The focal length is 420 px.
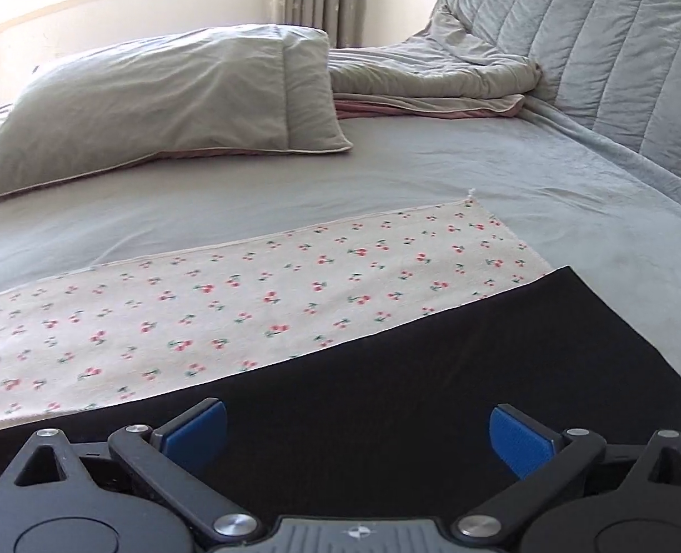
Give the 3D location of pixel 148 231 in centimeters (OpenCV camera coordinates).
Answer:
(-21.2, -5.2, 42.1)

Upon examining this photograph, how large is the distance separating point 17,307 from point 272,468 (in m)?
0.299

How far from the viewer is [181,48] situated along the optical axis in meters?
0.591

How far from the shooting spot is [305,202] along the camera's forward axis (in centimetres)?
48.5

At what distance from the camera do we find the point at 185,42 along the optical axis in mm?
606

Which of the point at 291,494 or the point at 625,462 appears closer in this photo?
the point at 625,462

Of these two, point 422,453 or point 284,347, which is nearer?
point 422,453

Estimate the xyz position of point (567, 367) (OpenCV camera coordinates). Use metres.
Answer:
(0.179, 0.069, 0.286)

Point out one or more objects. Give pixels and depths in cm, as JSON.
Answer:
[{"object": "pillow", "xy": [160, 102], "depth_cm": 54.9}, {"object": "cherry-print cloth", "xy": [194, 312], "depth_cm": 32.4}, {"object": "black pants", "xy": [427, 368], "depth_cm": 28.4}, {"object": "grey bed", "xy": [565, 190], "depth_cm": 57.9}]

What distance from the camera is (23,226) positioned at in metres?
0.432

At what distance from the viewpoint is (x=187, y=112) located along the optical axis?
1.817 feet

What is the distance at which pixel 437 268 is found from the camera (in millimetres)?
385

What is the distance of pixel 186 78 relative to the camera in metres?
0.563

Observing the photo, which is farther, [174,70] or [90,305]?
[174,70]

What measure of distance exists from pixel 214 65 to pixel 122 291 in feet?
1.368

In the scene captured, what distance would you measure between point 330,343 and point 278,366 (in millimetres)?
43

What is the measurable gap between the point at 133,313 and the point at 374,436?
22.1cm

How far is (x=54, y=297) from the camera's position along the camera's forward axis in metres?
0.323
